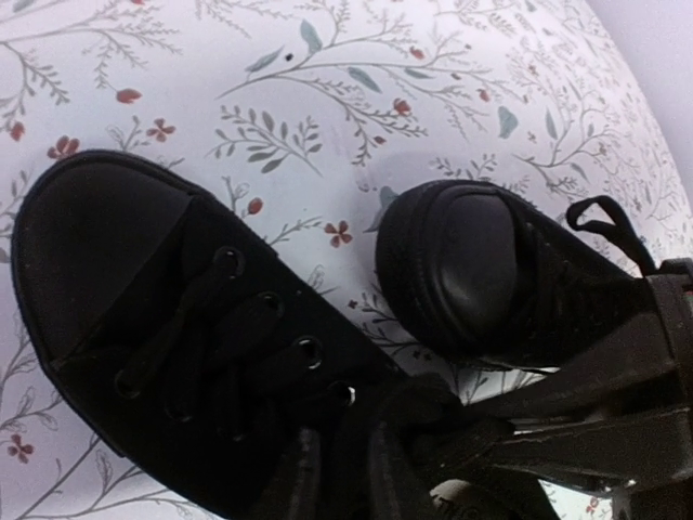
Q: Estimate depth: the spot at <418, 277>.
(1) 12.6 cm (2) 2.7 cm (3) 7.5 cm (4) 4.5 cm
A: 1
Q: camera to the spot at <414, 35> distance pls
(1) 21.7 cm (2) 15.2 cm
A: 1
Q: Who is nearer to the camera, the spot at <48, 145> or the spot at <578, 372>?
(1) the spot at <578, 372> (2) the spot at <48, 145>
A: 1
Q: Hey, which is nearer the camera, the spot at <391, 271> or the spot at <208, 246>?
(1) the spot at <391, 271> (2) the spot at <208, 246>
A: 2
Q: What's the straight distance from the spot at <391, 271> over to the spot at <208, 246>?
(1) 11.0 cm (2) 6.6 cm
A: 2
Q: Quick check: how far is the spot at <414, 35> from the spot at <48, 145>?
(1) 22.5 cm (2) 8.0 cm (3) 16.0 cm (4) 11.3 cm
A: 1
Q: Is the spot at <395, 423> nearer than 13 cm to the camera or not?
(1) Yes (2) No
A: 1
